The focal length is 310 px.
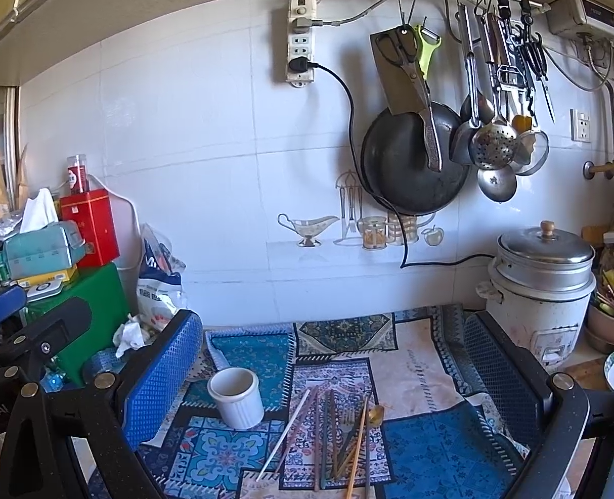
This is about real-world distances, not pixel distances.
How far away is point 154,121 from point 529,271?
2.830ft

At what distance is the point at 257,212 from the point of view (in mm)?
682

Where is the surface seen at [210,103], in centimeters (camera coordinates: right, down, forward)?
(-21.8, -31.6, 61.1)

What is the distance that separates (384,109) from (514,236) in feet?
1.24

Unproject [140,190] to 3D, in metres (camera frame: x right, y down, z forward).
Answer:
(-0.416, -0.137, 0.689)

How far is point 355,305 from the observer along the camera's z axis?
0.74m

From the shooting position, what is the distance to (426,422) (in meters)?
0.47

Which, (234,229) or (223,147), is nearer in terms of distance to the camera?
(223,147)

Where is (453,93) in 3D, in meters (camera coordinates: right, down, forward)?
(0.311, -0.332, 0.556)

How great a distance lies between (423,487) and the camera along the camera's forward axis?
345mm

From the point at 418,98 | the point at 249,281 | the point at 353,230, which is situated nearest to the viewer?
the point at 418,98

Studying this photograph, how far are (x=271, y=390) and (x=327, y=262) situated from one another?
12.23 inches

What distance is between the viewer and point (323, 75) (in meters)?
0.57

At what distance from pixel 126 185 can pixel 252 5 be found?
0.53 m

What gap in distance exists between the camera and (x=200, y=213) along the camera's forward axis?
0.69 metres

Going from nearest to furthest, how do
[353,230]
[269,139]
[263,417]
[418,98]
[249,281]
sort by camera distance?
[418,98] < [263,417] < [269,139] < [353,230] < [249,281]

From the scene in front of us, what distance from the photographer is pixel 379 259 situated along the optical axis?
69.5cm

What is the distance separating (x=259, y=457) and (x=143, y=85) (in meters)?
0.82

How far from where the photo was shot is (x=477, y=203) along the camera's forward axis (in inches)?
24.95

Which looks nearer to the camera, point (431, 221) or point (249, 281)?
point (431, 221)

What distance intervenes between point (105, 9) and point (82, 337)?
72.4 centimetres

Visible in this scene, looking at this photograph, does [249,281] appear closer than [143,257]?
No

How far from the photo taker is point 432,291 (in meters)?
0.71
